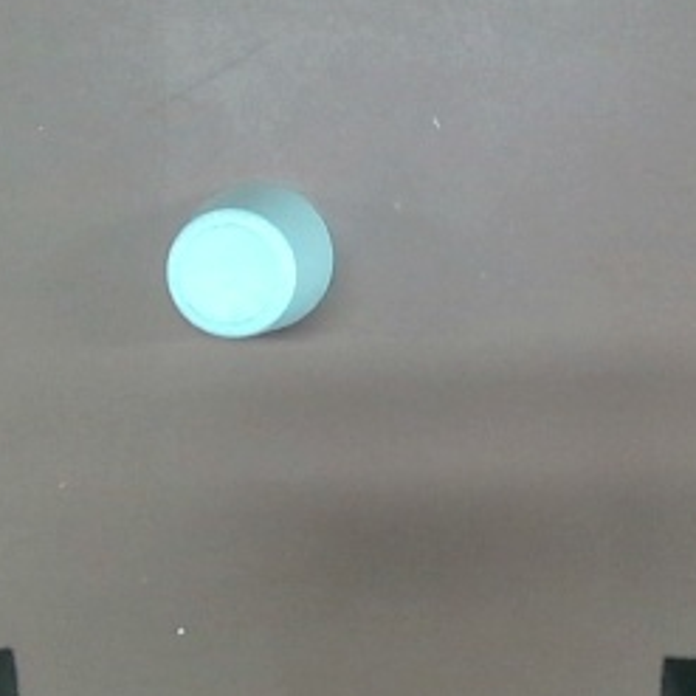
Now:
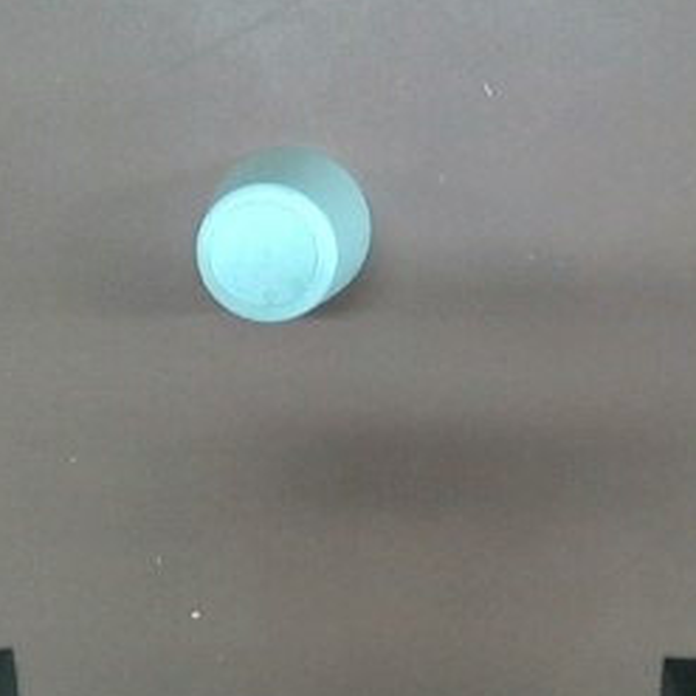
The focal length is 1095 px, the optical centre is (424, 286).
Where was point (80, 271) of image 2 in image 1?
[64, 305]
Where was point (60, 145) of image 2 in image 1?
[44, 188]
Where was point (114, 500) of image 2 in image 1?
[101, 522]
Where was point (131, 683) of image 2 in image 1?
out of view
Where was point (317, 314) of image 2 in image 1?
[284, 333]
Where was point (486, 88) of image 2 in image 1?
[434, 121]
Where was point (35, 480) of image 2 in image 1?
[26, 505]
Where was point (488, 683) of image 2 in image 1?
[464, 688]
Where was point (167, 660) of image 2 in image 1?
[156, 677]
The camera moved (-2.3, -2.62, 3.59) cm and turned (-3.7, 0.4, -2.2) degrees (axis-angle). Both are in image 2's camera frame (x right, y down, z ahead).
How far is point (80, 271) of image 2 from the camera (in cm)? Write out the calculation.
Match in image 1: (64, 305)
Lens distortion: small
Without the rotation = (64, 305) rotated by (3.7, -0.4, 2.2) degrees = (56, 220)
Shift in y = 220 - 271 = -51 px
Pixels from centre = 220 - 286 = -66 px
Depth = (focal length * move down - pixels from centre * move ahead) / shift = (1095 * (-2.62) - (-66) * 3.59) / (-51) = (-2868.9 - (-236.94)) / (-51) = -2631.96 / (-51) = 51.6 cm
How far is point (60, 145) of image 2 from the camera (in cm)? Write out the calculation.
Match in image 1: (44, 188)
Lens distortion: small
Without the rotation = (44, 188) rotated by (3.7, -0.4, 2.2) degrees = (38, 101)
Shift in y = 101 - 145 = -44 px
Pixels from centre = 101 - 286 = -185 px
Depth = (focal length * move down - pixels from centre * move ahead) / shift = (1095 * (-2.62) - (-185) * 3.59) / (-44) = (-2868.9 - (-664.15)) / (-44) = -2204.75 / (-44) = 50.1 cm
